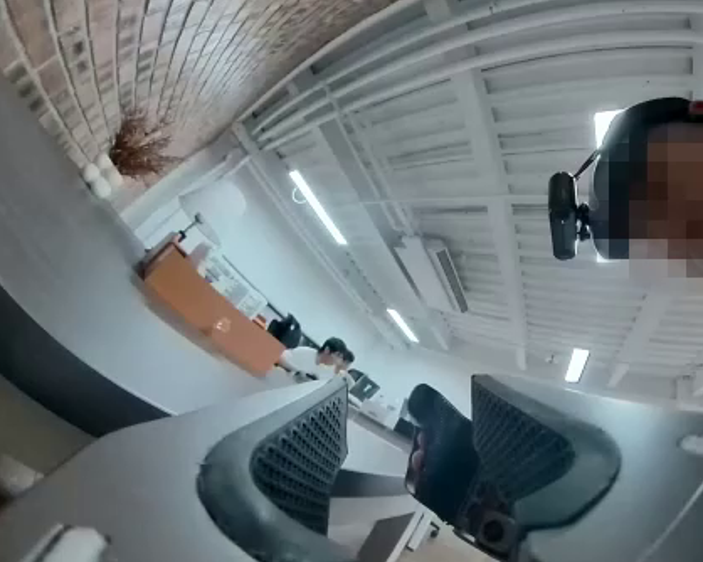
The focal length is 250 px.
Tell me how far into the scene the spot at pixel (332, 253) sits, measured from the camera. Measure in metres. 4.020
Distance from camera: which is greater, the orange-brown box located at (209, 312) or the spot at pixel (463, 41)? spot at pixel (463, 41)
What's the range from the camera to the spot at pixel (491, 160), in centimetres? 161.2
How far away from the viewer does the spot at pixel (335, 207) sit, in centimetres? 363.5
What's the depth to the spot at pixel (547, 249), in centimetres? 204.3
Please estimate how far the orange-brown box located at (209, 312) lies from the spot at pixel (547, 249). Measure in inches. 108.2
